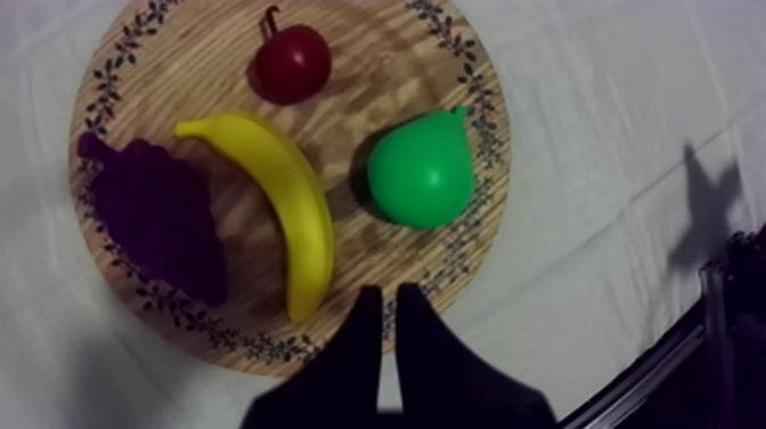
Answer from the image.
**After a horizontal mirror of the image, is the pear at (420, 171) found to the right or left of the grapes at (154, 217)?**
left

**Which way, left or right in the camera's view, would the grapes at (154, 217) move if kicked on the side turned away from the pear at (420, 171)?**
right

